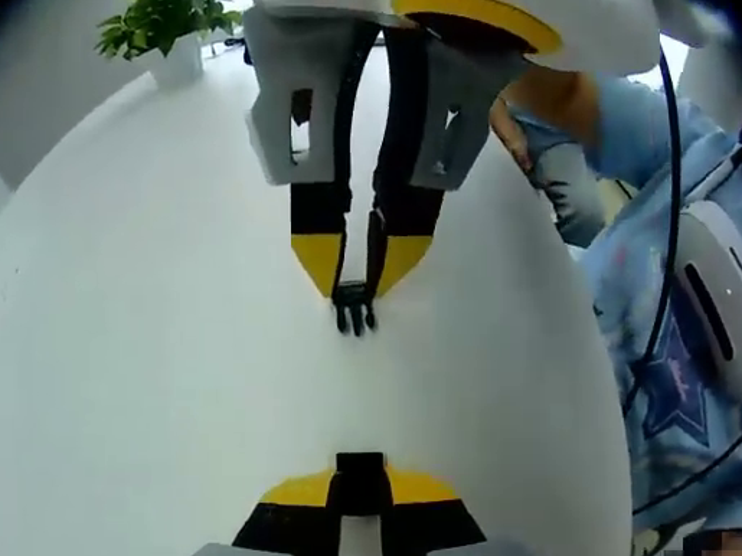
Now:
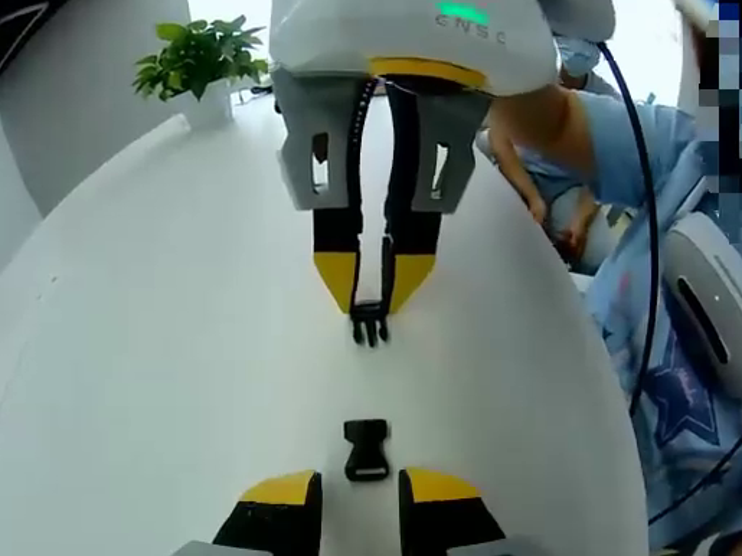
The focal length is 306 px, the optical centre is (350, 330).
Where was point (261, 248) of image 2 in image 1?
[233, 222]
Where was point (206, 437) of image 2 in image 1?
[191, 439]
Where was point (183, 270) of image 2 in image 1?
[152, 250]
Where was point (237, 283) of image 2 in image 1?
[209, 264]
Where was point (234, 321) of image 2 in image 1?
[208, 309]
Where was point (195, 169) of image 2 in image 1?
[162, 132]
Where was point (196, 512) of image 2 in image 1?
[191, 516]
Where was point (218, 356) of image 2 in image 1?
[194, 350]
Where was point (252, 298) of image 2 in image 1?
[226, 282]
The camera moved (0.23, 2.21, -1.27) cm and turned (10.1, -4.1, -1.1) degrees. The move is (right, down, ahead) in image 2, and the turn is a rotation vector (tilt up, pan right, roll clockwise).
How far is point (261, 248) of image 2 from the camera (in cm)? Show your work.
Match in image 1: (233, 222)
Lens distortion: too large to triangulate
Depth by eye ≈ 23.2 cm
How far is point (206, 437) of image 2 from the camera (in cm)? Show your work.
Match in image 1: (191, 439)
Lens distortion: too large to triangulate
Depth by eye ≈ 14.2 cm
